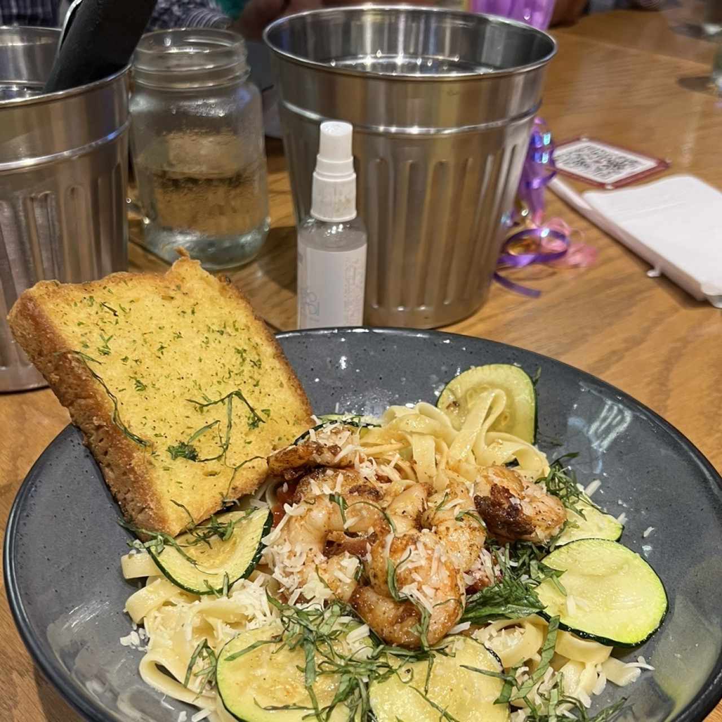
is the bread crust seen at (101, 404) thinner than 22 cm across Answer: yes
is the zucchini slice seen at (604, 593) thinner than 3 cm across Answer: no
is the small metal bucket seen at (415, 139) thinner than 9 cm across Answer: no
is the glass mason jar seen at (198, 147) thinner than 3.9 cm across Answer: no
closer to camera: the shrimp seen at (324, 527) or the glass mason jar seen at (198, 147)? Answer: the shrimp
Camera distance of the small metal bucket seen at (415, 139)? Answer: approx. 551 mm
